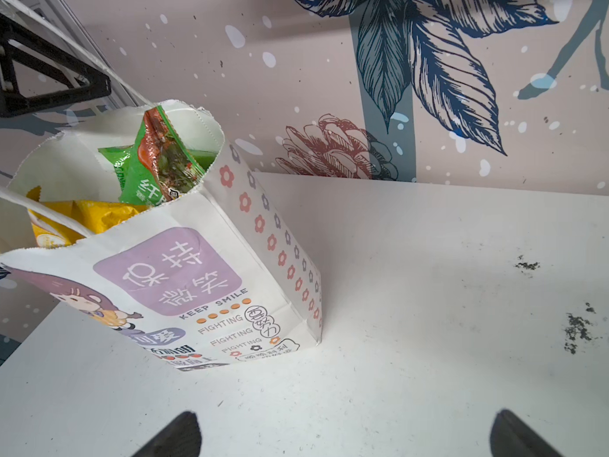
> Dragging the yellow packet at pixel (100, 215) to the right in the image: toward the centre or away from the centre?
Toward the centre.
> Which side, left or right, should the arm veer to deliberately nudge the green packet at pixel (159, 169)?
Left.
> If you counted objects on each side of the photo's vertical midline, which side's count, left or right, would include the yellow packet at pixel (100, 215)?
Left.
